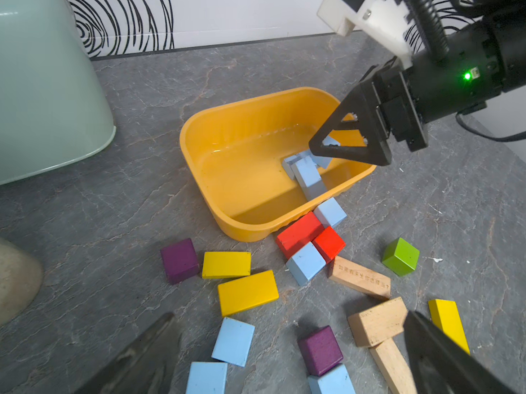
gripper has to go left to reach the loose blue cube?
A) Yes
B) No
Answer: A)
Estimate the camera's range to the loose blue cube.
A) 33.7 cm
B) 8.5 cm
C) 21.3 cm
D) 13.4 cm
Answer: C)
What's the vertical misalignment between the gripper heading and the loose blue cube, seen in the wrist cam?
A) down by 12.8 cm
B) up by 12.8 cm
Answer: A)
